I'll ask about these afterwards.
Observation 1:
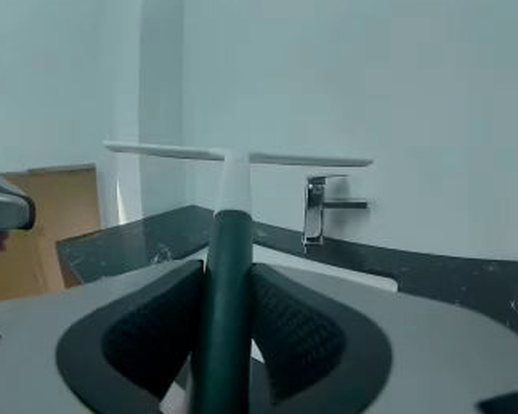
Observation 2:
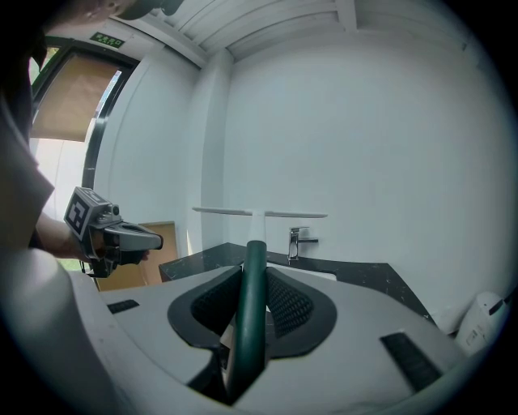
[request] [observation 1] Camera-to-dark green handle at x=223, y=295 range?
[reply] 10.8 centimetres
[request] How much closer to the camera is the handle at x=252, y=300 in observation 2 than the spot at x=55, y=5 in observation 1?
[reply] 46.1 centimetres
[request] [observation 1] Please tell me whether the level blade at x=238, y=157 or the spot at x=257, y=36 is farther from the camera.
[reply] the spot at x=257, y=36
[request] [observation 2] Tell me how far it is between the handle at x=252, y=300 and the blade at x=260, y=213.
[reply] 10.3 centimetres
